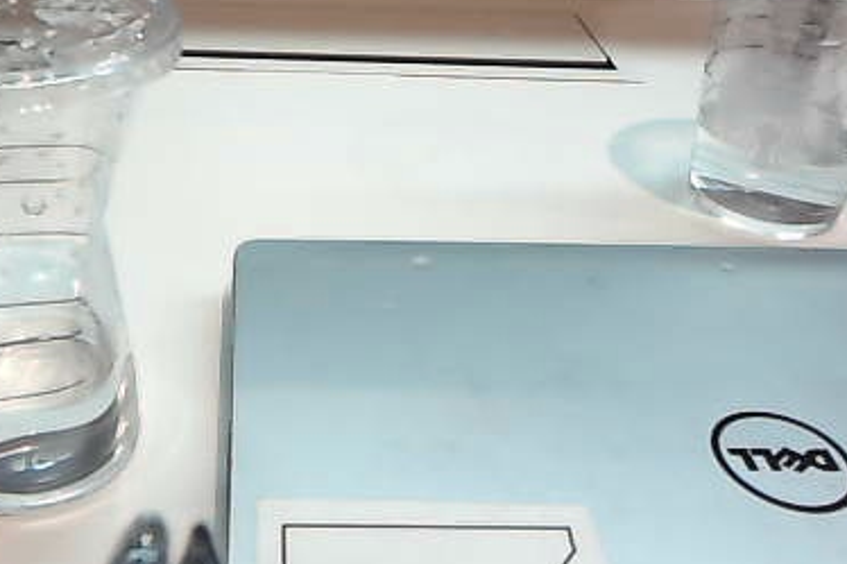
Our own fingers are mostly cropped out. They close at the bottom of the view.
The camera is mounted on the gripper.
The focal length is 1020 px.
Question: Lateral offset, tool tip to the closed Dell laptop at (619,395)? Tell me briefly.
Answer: 11.8 centimetres right.

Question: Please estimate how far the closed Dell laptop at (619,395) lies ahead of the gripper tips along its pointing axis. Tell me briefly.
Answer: 18.8 centimetres.

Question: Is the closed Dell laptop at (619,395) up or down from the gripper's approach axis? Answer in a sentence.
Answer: It's down.

